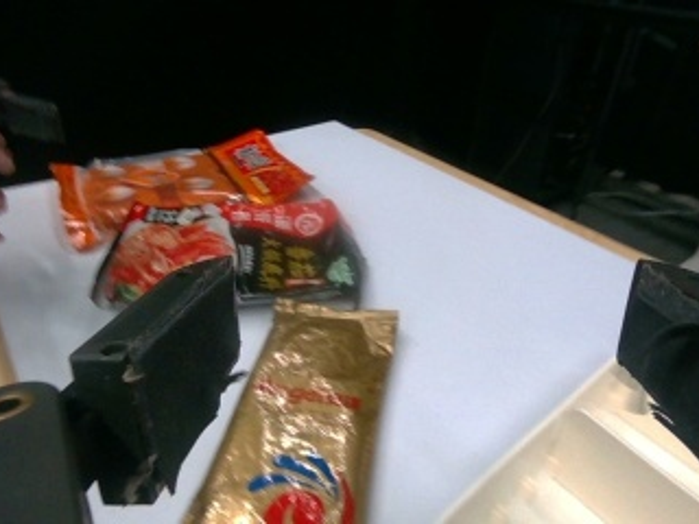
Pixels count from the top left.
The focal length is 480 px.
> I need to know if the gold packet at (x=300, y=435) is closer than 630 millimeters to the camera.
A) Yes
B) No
A
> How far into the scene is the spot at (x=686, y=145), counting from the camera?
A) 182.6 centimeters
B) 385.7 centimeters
A
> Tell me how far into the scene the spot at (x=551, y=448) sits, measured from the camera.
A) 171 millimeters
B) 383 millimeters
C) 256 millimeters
C
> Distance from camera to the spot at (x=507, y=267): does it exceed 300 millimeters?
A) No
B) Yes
B
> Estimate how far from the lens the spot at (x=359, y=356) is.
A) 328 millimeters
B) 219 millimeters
A
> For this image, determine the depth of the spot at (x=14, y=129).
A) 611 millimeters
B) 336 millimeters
B
